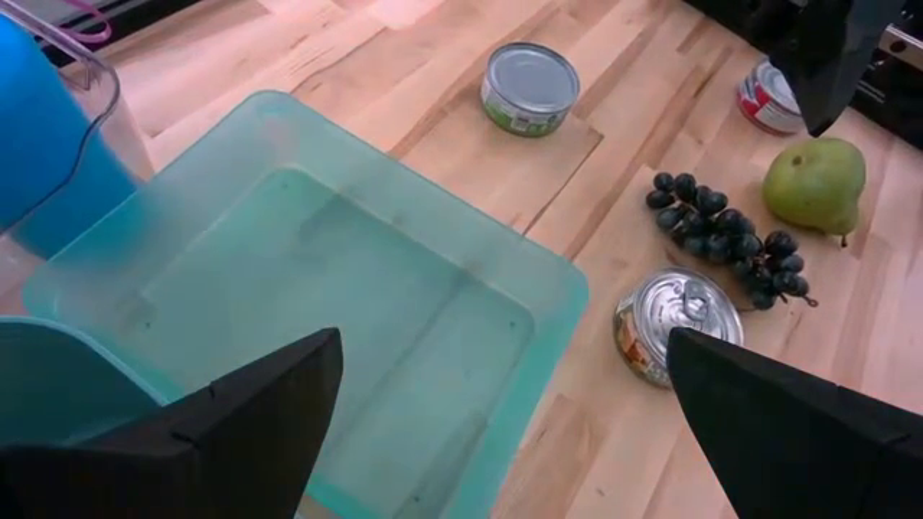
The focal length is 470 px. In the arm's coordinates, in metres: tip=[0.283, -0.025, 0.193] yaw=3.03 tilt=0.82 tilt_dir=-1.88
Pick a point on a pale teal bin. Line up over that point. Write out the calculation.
Pale teal bin: pixel (303, 238)
Spot straight below the gripper: (412, 436)
Offset right in the image ≈ -0.086 m
Offset up in the image ≈ 0.134 m
Image right, in the arm's axes = (cos(yaw), sin(yaw)) = (cos(3.03), sin(3.03)) = (-0.994, 0.111)
Image up, in the arm's axes = (-sin(yaw), cos(yaw)) = (-0.111, -0.994)
Move = offset right × image right + offset up × image up = -0.086 × (-0.994, 0.111) + 0.134 × (-0.111, -0.994) = (0.071, -0.143) m
Target = tip + move = (0.283, -0.025) + (0.071, -0.143) = (0.354, -0.168) m
Length of the move = √(0.071² + (-0.143)²) = 0.160 m
Lined up before the move (within 0.02 m)? 0.160 ≥ 0.02, so no
